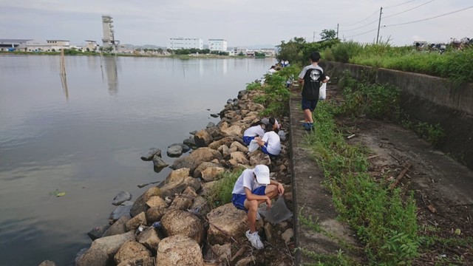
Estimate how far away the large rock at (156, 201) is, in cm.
522.7
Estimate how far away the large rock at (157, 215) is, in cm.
500.4
